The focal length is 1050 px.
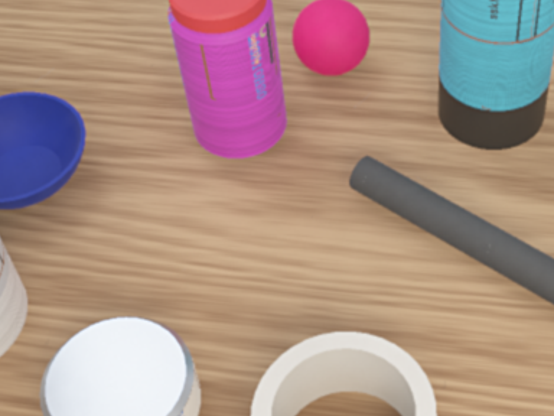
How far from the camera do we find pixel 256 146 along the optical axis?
0.72 m

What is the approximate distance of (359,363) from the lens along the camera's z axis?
588 millimetres

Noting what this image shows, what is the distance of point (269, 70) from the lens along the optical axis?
0.68 meters

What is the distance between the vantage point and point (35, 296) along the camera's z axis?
0.68 metres

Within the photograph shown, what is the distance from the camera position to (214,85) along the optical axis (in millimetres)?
672

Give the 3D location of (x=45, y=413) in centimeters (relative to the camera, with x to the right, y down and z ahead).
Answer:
(-12.5, 11.1, 58.9)

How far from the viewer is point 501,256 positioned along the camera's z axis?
0.64 m

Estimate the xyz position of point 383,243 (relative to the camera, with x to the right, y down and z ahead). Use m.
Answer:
(0.068, 0.023, 0.677)

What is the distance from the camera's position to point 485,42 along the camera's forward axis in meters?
0.64

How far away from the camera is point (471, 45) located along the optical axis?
2.131 feet
